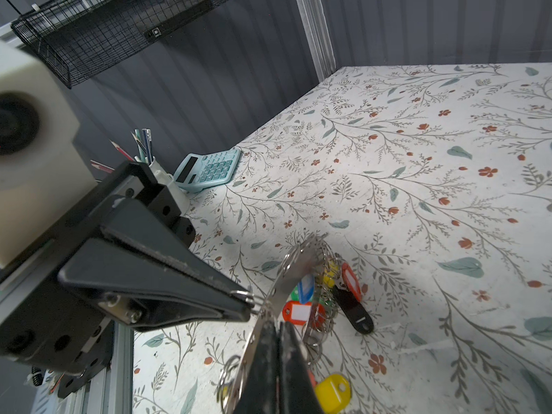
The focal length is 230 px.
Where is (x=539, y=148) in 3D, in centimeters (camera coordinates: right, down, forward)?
(29.6, -6.1, 25.4)

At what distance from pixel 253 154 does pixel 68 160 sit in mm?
457

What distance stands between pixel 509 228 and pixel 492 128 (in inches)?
6.23

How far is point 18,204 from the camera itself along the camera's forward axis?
0.10 m

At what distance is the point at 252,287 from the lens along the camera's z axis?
0.977ft

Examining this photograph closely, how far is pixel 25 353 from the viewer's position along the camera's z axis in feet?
0.31

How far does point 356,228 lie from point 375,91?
35.9 cm

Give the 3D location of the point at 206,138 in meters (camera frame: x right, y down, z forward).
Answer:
(-0.196, -0.182, 0.656)

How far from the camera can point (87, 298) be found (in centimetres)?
10.9

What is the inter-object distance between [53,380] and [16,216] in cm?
36.2

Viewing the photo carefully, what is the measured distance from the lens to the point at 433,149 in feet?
1.05

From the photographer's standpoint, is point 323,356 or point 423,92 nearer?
point 323,356

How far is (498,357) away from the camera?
16.6 centimetres

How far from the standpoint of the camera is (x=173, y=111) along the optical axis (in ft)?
1.94

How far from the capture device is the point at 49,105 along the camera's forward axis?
7.4 cm

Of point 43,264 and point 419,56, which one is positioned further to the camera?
point 419,56

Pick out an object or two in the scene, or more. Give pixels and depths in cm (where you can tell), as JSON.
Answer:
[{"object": "keyring", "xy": [295, 267]}, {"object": "black fob", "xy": [354, 315], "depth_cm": 21.4}]
